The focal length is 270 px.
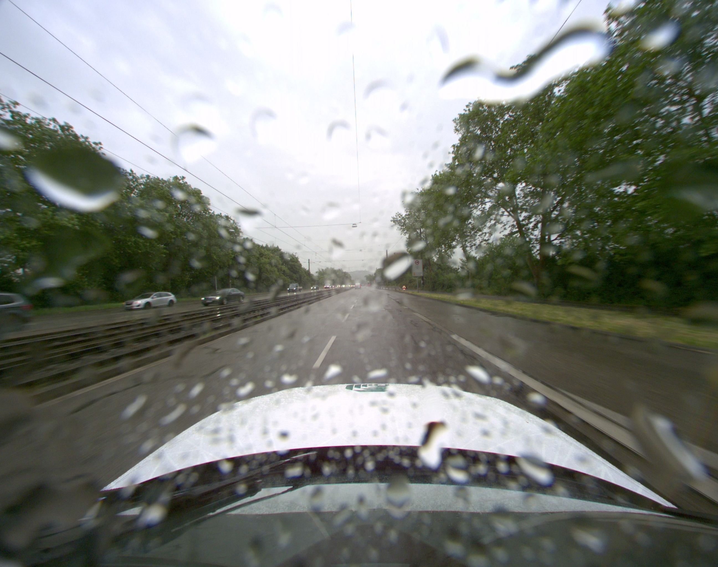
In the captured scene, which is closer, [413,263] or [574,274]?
[574,274]

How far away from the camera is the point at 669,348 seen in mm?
6227

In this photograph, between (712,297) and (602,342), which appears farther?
(712,297)

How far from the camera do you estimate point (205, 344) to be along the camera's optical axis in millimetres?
7096

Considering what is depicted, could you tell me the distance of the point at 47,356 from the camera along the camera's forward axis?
20.7 ft

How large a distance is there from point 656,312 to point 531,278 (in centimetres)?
1240

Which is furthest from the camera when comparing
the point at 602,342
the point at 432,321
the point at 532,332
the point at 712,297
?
the point at 712,297

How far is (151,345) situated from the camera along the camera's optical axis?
762cm

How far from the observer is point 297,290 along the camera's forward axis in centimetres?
6728

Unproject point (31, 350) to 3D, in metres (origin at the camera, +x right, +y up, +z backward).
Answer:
(-9.30, -1.90, -7.52)

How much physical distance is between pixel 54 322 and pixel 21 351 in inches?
300

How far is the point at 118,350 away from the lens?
23.4ft

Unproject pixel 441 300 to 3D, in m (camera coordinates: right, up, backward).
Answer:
(6.32, -1.49, -21.93)

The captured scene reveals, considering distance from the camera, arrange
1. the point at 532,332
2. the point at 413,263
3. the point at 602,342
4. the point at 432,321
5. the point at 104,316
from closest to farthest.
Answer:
the point at 602,342 → the point at 532,332 → the point at 432,321 → the point at 104,316 → the point at 413,263

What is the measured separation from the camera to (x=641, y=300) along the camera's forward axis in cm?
1459

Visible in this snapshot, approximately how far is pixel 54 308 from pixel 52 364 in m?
11.1

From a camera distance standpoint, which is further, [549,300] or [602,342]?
[549,300]

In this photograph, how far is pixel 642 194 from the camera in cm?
1027

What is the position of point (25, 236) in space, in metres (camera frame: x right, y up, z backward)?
(-24.44, 3.25, -19.39)

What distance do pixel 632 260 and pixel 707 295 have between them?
3.63m

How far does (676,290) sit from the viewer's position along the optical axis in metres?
13.1

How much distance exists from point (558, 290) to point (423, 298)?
10.5 metres

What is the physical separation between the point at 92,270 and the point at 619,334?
38.8 m
